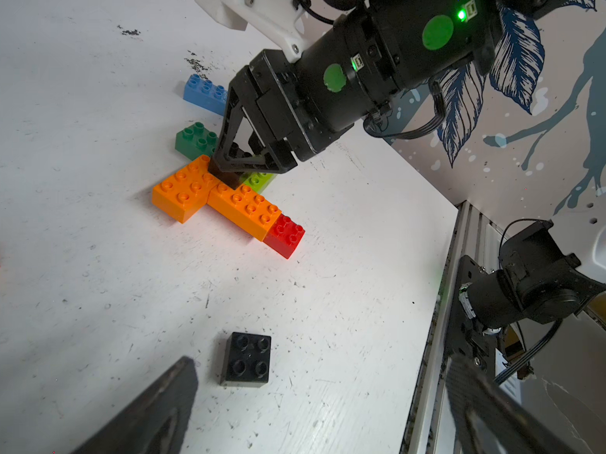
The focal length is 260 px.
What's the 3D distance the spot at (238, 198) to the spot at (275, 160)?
roughly 0.079 m
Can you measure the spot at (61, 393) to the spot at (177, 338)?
roughly 0.064 m
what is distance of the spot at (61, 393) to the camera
roughly 0.168 m
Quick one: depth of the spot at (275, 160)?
roughly 0.188 m
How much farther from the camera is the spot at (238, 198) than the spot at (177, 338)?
roughly 0.046 m
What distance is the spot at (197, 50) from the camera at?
roughly 0.436 m
